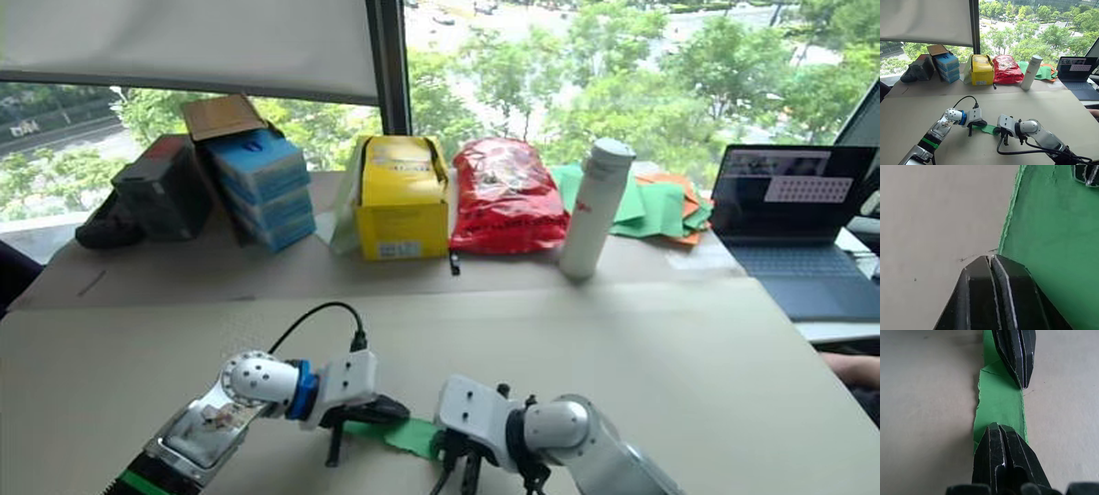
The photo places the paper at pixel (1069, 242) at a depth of 10.5 centimeters.
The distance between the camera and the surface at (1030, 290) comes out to 7.5 centimeters.
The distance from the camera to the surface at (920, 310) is 10.1 centimeters.
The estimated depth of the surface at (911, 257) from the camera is 10.8 centimeters.
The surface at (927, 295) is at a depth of 10.2 centimeters.
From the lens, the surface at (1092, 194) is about 11.2 centimeters away.
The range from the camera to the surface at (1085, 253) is 10.4 centimeters.
